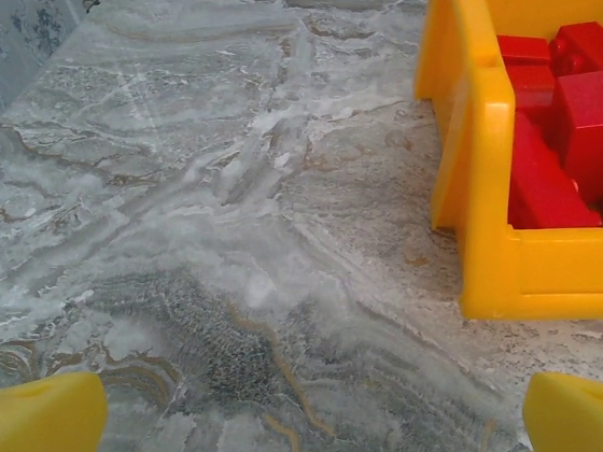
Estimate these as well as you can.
Between the spot at 502,282 and the spot at 185,245, the one lying at greater depth is the spot at 185,245.
By my estimate, the spot at 509,137 is 11.5 cm from the camera.
Relative to the camera, the spot at 407,212 sits at a depth of 19.0 cm.
The image puts the spot at 442,229 at a depth of 18.3 cm.
The spot at 407,212 and the spot at 442,229 sit about 1.7 cm from each other.
From the camera's viewpoint, the farther of the spot at 239,244 and the spot at 207,349 is the spot at 239,244.
